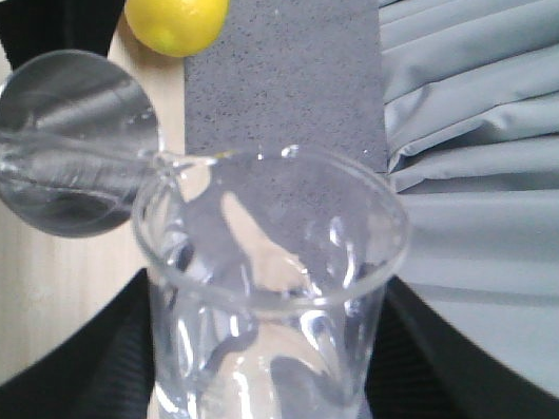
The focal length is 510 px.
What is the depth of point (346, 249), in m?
0.17
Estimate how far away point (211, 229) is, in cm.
15.6
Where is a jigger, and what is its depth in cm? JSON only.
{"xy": [70, 155], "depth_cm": 14.3}
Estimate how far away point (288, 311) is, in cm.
11.2
